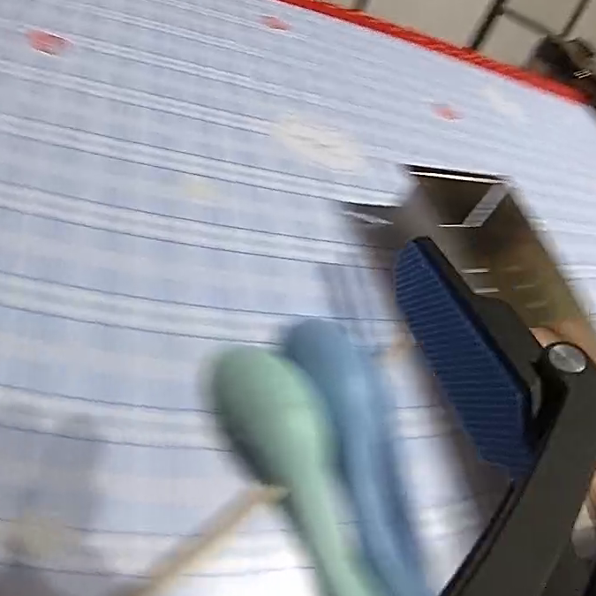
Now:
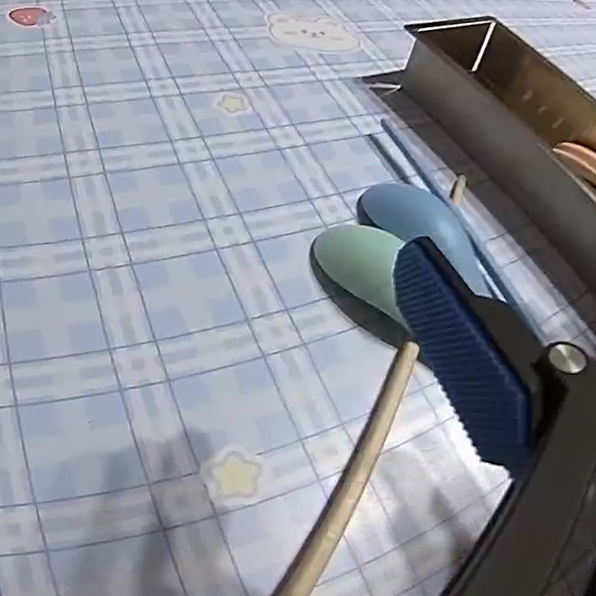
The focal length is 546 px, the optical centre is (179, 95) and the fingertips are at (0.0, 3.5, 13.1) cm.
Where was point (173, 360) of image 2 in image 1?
[30, 413]
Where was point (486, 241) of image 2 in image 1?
[401, 407]
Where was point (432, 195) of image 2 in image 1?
[359, 346]
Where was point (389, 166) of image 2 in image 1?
[330, 301]
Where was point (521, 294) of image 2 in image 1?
[413, 472]
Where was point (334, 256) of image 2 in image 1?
[228, 374]
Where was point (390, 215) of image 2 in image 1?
[308, 350]
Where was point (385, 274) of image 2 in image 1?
[272, 408]
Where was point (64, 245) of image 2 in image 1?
out of view
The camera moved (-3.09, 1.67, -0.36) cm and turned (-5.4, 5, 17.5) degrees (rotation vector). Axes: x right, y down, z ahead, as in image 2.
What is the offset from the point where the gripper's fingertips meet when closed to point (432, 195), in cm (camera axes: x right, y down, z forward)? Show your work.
In image 1: (359, 346)
Lens distortion: noticeable, but triangulation still works here
With the camera's turn undone = (359, 346) rotated by (5.4, -5, -17.5) degrees = (358, 227)
Shift in x = 358 - 432 = -74 px
Pixels from centre = 358 - 179 = 179 px
Depth = (focal length · move right - pixels from centre · move ahead) / shift = (546 · (-3.09) - 179 · (-0.36)) / (-74) = (-1687.14 - (-64.44)) / (-74) = -1622.7 / (-74) = 21.9 cm
Right of the camera ≈ 11.1 cm
Down from the camera ≈ 4.4 cm
From the fingertips = (right, down, depth) - fingertips = (11.1, 4.4, 21.9) - (0.0, 3.5, 13.1) = (11.1, 0.9, 8.8) cm
If I closed now, would that point be between the fingertips? no
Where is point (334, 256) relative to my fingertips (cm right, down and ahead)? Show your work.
In image 1: (228, 374)
Lens distortion: noticeable, but triangulation still works here
With the camera's turn undone = (228, 374) rotated by (5.4, -5, -17.5) degrees = (250, 291)
Shift in x = 250 - 334 = -84 px
Pixels from centre = 250 - 179 = 71 px
Depth = (focal length · move right - pixels from centre · move ahead) / shift = (546 · (-3.09) - 71 · (-0.36)) / (-84) = (-1687.14 - (-25.56)) / (-84) = -1661.58 / (-84) = 19.8 cm
Right of the camera ≈ 6.0 cm
Down from the camera ≈ 6.2 cm
From the fingertips = (right, down, depth) - fingertips = (6.0, 6.2, 19.8) - (0.0, 3.5, 13.1) = (6.0, 2.7, 6.7) cm
If I closed now, would that point be between the fingertips? no
